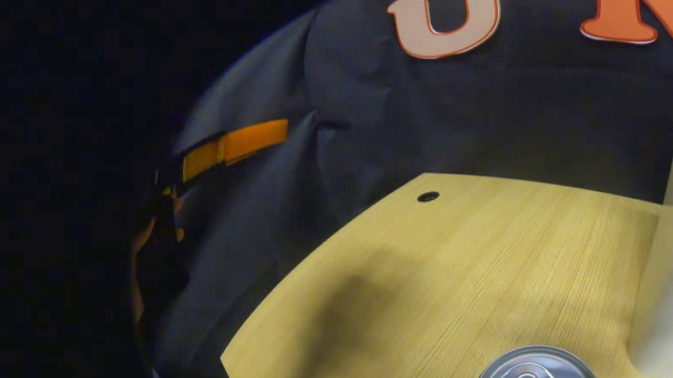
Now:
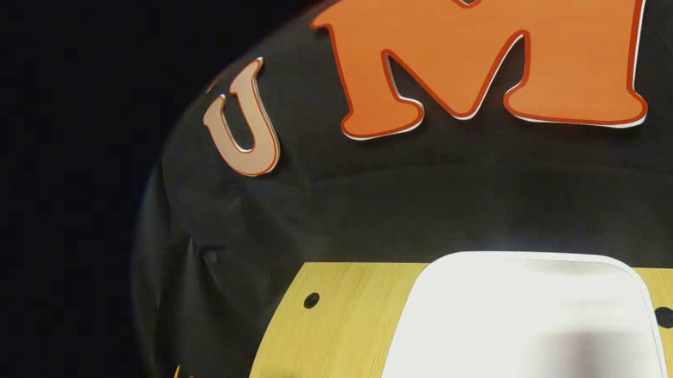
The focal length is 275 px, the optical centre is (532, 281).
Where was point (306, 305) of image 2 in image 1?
[420, 199]
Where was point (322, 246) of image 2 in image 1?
[460, 149]
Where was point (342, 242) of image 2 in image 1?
[495, 146]
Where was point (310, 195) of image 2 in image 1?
[493, 87]
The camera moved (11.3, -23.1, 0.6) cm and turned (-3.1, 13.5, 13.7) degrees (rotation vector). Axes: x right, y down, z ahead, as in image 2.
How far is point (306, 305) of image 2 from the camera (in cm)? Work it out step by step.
Same point in image 1: (420, 199)
Lens distortion: too large to triangulate
Depth ~ 49.8 cm
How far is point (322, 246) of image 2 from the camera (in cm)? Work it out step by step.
Same point in image 1: (460, 149)
Lens distortion: too large to triangulate
Depth ~ 48.8 cm
